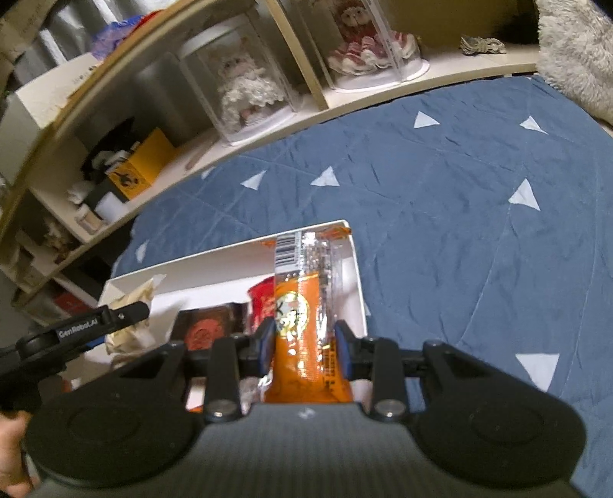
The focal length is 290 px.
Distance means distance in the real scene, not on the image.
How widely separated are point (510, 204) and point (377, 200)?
0.136 meters

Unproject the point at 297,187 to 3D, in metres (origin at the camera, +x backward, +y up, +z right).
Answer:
(-0.326, 0.084, -0.010)

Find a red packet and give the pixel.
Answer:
(261, 299)

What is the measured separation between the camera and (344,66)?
1.311 feet

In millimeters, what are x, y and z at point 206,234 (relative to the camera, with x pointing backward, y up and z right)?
(-345, 33, -126)

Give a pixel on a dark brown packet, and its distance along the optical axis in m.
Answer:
(207, 326), 0.233 m

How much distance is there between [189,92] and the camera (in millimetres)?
589

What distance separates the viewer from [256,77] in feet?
1.304

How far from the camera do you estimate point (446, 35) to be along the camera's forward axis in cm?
44.1

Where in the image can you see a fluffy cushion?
(575,50)

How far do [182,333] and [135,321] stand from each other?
0.051 m

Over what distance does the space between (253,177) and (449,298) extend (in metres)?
0.286

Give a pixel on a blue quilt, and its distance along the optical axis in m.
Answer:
[441,199], 0.250 m

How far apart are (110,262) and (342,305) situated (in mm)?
746

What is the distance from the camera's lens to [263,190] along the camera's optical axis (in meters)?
0.346

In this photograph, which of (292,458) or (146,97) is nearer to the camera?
(292,458)

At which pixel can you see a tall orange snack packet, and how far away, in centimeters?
[303, 318], 13.0 centimeters

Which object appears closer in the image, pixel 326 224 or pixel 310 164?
pixel 326 224

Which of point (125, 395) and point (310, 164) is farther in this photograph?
point (310, 164)

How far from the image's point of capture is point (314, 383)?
0.379 ft

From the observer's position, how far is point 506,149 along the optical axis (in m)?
0.244

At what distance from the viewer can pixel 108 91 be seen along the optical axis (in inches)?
16.14
